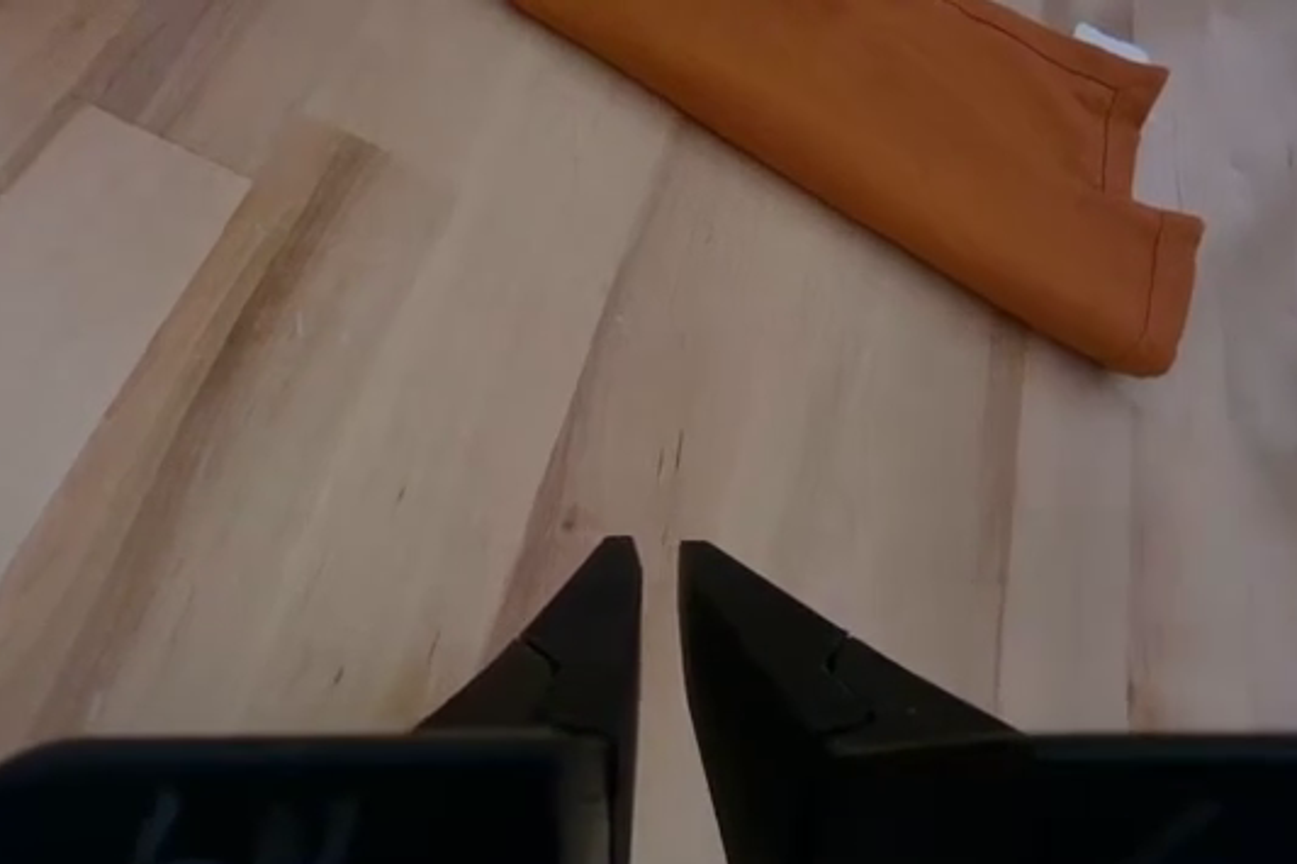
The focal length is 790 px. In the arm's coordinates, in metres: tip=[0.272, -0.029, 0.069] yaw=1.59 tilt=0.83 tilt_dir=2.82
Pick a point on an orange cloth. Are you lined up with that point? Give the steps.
Orange cloth: at (950, 120)
Spot straight below the gripper: (517, 666)
Offset right in the picture: about 0.145 m
Offset up in the picture: about 0.192 m
Picture right, in the arm's axes = (cos(yaw), sin(yaw)) = (cos(1.59), sin(1.59)) = (-0.019, 1.000)
Picture up, in the arm's axes = (-sin(yaw), cos(yaw)) = (-1.000, -0.019)
Move = offset right * picture right + offset up * picture up = 0.145 * (-0.019, 1.000) + 0.192 * (-1.000, -0.019) = (-0.195, 0.141) m
Target = tip + move = (0.272, -0.029) + (-0.195, 0.141) = (0.077, 0.112) m
Length of the move = sqrt((-0.195)^2 + 0.141^2) = 0.241 m
Lined up (within 0.02 m)? 0.241 >= 0.02, so no
